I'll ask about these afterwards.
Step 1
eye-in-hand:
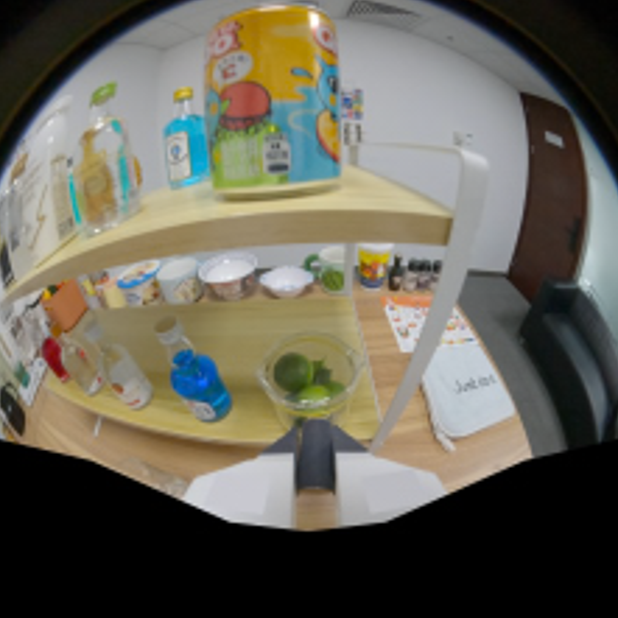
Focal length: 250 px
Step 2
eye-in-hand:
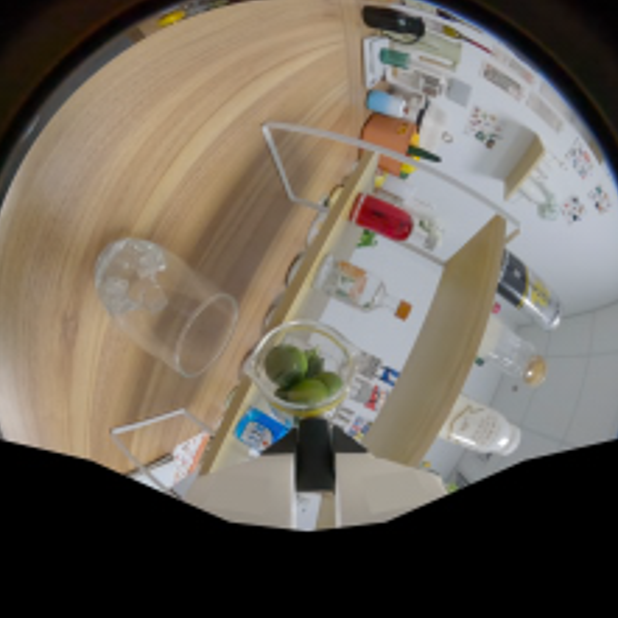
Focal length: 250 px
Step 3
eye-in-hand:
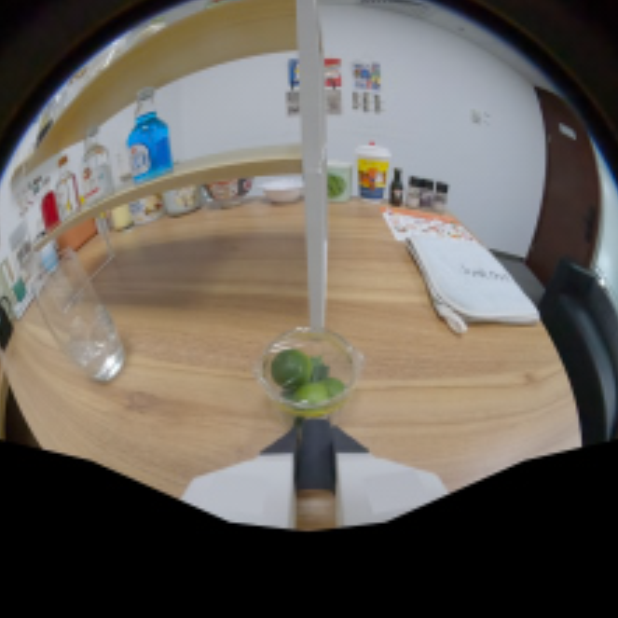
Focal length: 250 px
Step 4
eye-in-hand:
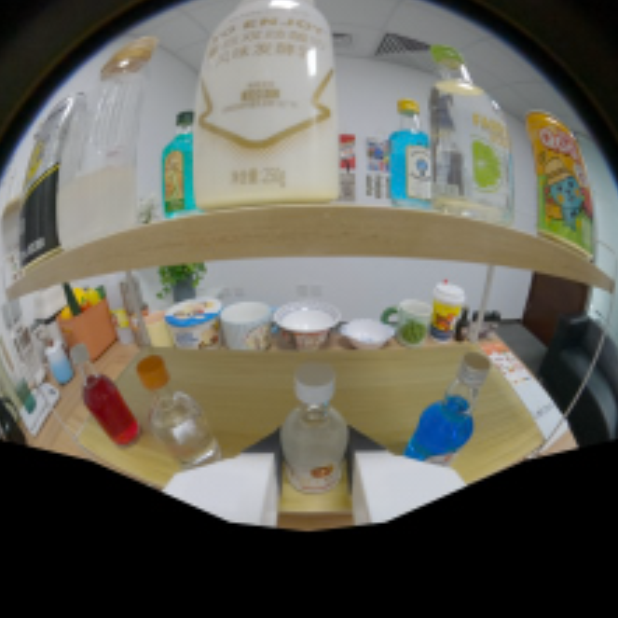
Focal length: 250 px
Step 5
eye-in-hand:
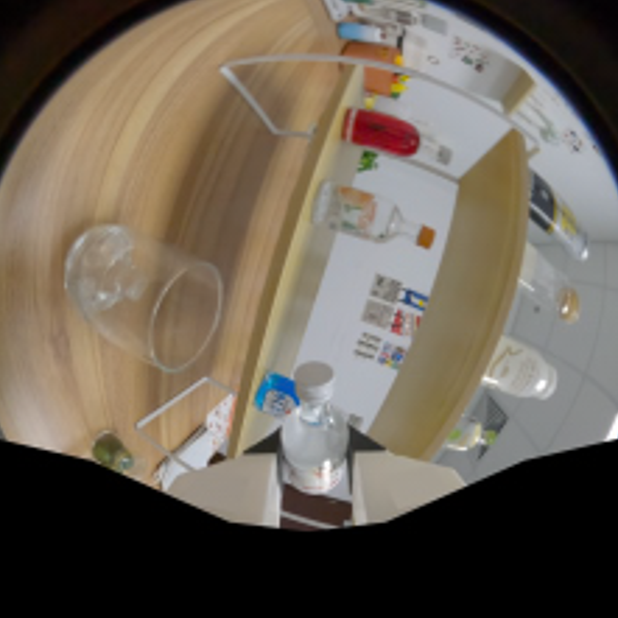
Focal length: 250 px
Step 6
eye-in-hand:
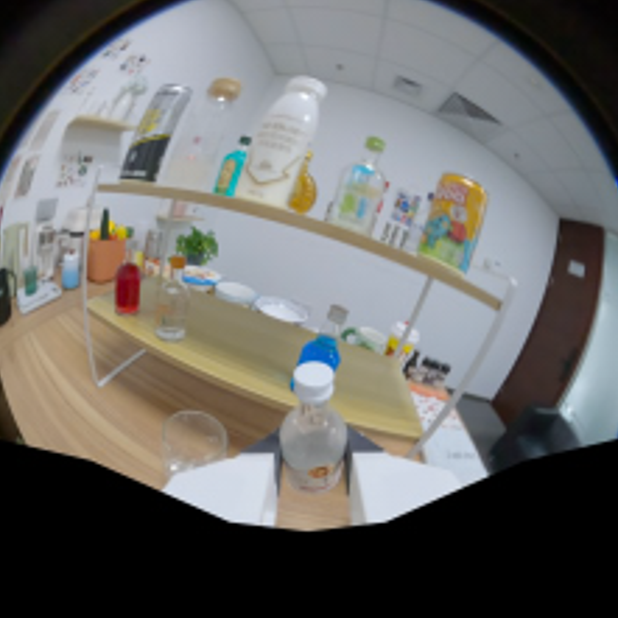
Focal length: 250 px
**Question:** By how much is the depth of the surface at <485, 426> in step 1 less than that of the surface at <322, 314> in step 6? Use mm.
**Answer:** 1847 millimetres

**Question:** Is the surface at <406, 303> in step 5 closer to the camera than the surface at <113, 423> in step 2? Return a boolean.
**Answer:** false

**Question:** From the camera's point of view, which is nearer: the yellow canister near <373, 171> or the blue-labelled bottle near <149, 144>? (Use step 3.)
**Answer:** the blue-labelled bottle

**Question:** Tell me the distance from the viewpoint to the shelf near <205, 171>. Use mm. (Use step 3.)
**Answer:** 132 millimetres

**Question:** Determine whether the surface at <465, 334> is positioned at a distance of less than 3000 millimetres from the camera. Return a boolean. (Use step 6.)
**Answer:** true

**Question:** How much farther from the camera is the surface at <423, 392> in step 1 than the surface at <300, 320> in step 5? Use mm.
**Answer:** 67 millimetres

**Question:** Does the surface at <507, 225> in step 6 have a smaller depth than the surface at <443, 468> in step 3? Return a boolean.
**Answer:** false

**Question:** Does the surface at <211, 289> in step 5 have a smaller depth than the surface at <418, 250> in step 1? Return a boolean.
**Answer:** true

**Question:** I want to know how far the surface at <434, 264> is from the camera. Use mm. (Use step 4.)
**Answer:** 1884 millimetres

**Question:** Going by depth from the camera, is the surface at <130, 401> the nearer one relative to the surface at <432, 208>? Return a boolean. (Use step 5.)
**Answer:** true

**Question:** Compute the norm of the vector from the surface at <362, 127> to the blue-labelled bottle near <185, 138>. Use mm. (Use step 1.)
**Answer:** 1795 millimetres

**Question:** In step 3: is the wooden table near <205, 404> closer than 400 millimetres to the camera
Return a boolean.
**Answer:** true

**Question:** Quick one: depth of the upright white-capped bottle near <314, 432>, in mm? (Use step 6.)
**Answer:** 96 millimetres

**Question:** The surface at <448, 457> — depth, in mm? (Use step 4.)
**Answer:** 114 millimetres

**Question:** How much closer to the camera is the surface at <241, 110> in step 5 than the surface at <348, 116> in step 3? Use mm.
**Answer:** 1128 millimetres

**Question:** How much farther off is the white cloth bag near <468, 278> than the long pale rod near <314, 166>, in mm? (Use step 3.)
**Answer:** 149 millimetres

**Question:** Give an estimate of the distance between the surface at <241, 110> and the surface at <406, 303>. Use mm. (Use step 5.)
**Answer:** 1894 millimetres

